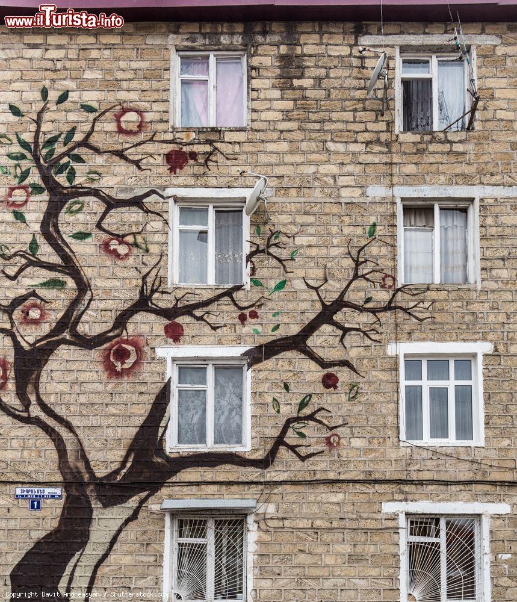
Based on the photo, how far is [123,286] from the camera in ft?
37.7

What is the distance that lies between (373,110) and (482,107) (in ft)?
5.29

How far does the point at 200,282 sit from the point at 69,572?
172 inches

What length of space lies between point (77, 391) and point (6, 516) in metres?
1.93

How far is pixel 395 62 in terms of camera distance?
12023mm

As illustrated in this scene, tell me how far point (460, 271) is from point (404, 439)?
260 centimetres

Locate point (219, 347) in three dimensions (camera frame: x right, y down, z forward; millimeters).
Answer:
(-540, 654, 11305)

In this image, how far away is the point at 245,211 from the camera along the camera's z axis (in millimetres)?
11734

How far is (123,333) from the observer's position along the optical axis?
11.4 metres

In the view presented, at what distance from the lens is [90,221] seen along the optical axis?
1166 centimetres

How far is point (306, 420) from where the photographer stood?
1115 cm

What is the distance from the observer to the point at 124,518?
1098 centimetres

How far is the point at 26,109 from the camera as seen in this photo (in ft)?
39.2

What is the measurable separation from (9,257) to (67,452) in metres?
2.91

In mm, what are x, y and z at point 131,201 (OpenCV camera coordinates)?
(-1841, -1444, 11695)

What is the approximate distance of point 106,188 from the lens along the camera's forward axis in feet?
38.5

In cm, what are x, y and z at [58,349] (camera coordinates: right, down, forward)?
(-282, 68, 1138)

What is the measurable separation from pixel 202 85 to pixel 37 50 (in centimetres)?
251
